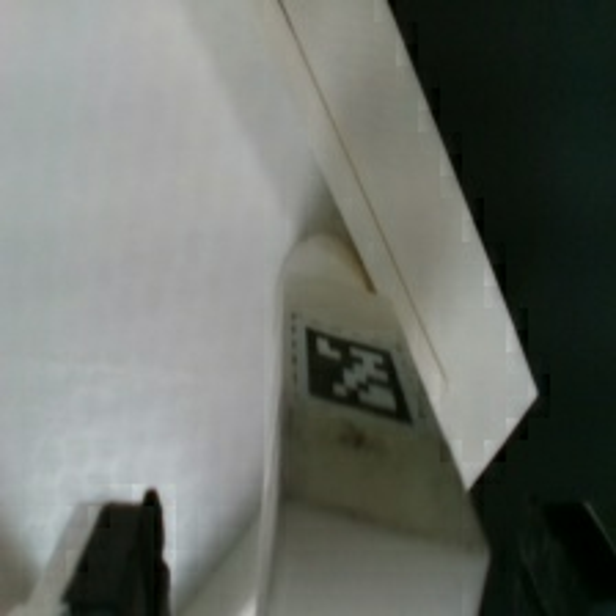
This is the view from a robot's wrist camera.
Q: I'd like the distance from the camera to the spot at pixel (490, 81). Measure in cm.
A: about 14.3 cm
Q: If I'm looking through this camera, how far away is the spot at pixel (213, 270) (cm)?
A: about 14.8 cm
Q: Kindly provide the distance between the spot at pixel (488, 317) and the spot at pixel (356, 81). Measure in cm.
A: about 5.5 cm
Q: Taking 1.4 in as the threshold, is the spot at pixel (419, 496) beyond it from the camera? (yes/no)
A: yes
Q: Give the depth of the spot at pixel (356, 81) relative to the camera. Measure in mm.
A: about 112 mm
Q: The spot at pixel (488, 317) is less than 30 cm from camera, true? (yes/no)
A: yes
